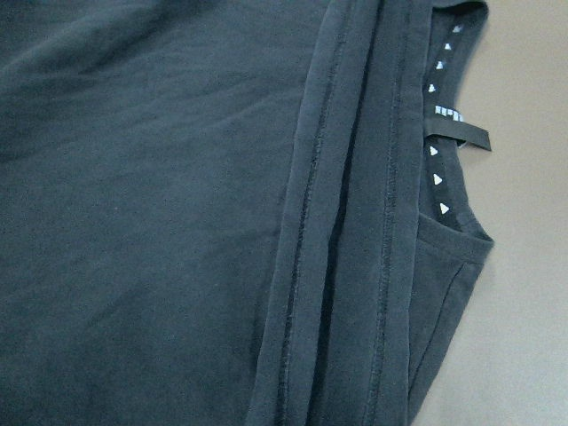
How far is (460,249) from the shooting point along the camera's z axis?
0.797 feet

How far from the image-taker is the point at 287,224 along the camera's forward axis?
247 millimetres

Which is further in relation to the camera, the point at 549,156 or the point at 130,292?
the point at 549,156

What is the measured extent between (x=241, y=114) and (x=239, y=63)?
0.041 meters

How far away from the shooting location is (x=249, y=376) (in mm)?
217

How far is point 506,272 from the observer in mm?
255

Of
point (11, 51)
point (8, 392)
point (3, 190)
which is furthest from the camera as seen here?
point (11, 51)

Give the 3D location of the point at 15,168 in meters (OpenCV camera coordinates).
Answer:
(-0.165, -0.027, 0.250)

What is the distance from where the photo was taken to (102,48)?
0.887 feet

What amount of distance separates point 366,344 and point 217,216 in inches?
4.44

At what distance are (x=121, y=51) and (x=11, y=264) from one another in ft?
0.494

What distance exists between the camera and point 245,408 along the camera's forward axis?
212 millimetres

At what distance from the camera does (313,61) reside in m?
0.284

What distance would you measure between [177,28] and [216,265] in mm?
166

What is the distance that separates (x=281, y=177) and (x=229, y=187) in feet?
0.109

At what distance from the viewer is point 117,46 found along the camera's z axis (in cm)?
27.3

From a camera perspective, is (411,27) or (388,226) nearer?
(388,226)

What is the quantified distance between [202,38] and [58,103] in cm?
10.3

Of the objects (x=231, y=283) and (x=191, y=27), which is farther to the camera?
(x=191, y=27)

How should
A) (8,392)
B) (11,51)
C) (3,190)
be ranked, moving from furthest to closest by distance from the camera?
(11,51) > (3,190) > (8,392)

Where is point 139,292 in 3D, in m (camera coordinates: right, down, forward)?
(-0.080, 0.044, 0.226)

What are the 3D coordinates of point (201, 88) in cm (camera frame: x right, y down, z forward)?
(-5.7, -8.3, 27.6)

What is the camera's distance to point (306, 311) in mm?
231
